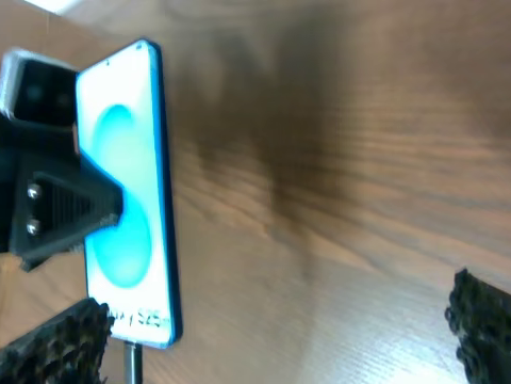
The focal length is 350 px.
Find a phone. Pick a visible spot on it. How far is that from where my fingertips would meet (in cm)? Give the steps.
Where the fingertips would meet: pixel (263, 317), depth ≈ 9.5 cm
Phone: pixel (131, 255), depth ≈ 18.1 cm
Ahead = object depth - fingertip depth = 18.1 - 9.5 = 8.6 cm
Right of the fingertips ≈ -6.9 cm
Down from the fingertips ≈ -0.1 cm
Distance = √(ahead² + right² + down²) = √(8.6² + (-6.9)² + (-0.1)²) = 11.0 cm
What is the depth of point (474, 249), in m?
0.182
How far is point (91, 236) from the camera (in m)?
0.203
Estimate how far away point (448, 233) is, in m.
0.191
